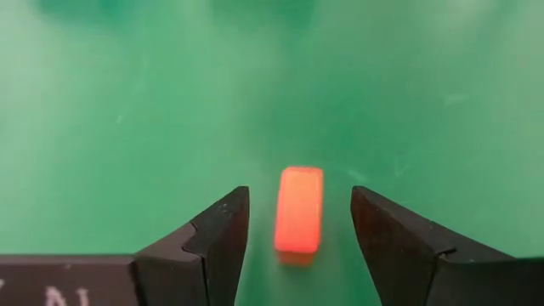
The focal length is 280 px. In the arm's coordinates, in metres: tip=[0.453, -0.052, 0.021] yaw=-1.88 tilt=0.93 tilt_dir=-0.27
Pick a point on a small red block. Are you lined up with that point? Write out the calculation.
Small red block: at (299, 210)
Going straight down, the gripper lands at: (299, 203)
Error right in the image ≈ 0.000 m
Error up in the image ≈ -0.005 m
Image right, in the arm's axes = (cos(yaw), sin(yaw)) = (cos(-1.88), sin(-1.88)) = (-0.304, -0.953)
Image up, in the arm's axes = (-sin(yaw), cos(yaw)) = (0.953, -0.304)
Move = error right × image right + error up × image up = 0.000 × (-0.304, -0.953) + (-0.005) × (0.953, -0.304) = (-0.005, 0.002) m
Target = tip + move = (0.453, -0.052) + (-0.005, 0.002) = (0.448, -0.050) m
Length of the move = √((-0.005)² + 0.002²) = 0.005 m
Lined up (within 0.02 m)? 0.005 < 0.02, so yes
